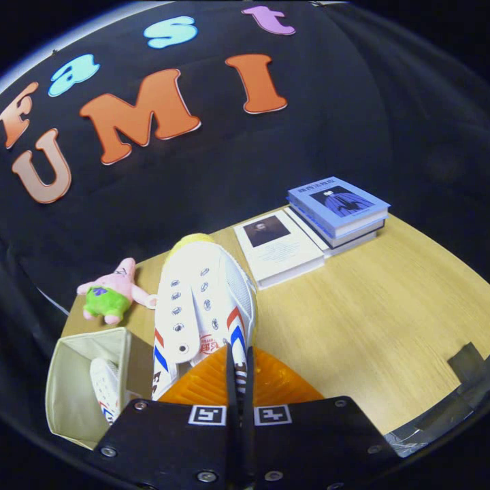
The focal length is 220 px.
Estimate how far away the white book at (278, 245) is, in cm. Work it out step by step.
Real span ~ 16.7 cm
Edge pixels: (246, 259), (307, 234)
Span in pixels = sqrt((307 - 246)**2 + (259 - 234)**2) = 66 px
Distance from the camera = focal length * real span / span in pixels = 220 * 16.7 / 66 = 55.7 cm
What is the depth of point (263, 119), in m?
0.626
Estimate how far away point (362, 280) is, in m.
0.409
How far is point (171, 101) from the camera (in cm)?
53.0
